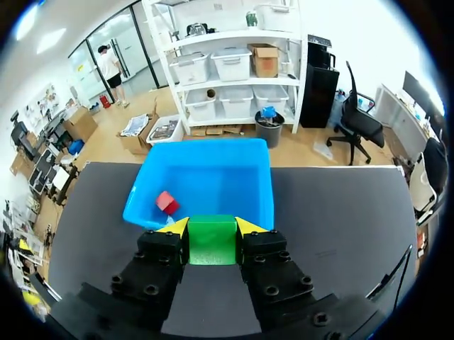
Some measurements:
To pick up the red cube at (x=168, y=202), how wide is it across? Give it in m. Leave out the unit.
0.040
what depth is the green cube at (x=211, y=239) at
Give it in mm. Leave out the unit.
92
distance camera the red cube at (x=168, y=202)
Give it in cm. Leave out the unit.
24.5
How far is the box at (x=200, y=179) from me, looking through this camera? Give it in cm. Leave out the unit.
29.9
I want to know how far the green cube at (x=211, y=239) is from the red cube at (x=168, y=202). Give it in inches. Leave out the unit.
6.9
